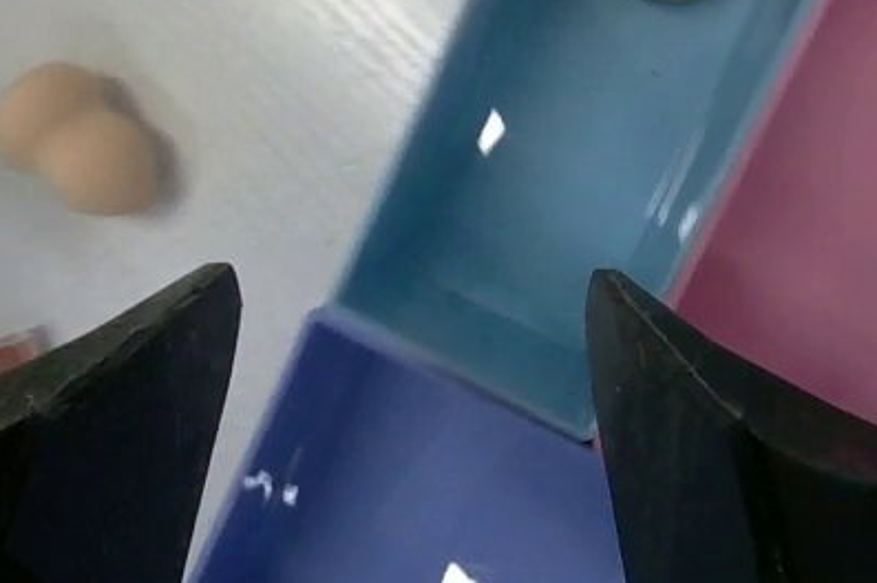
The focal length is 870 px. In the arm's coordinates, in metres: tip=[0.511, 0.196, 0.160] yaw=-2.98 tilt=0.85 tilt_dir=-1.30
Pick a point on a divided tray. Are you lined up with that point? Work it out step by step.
Divided tray: pixel (411, 294)
Where the gripper would land if lowered vertically: (479, 225)
Error right in the image ≈ -0.017 m
Error up in the image ≈ -0.018 m
Image right, in the arm's axes = (cos(yaw), sin(yaw)) = (cos(-2.98), sin(-2.98)) = (-0.987, -0.161)
Image up, in the arm's axes = (-sin(yaw), cos(yaw)) = (0.161, -0.987)
Move = error right × image right + error up × image up = -0.017 × (-0.987, -0.161) + (-0.018) × (0.161, -0.987) = (0.014, 0.021) m
New position = tip + move = (0.511, 0.196) + (0.014, 0.021) = (0.525, 0.217) m
Length of the move = √(0.014² + 0.021²) = 0.025 m
Lined up (within 0.02 m)? 0.025 ≥ 0.02, so no
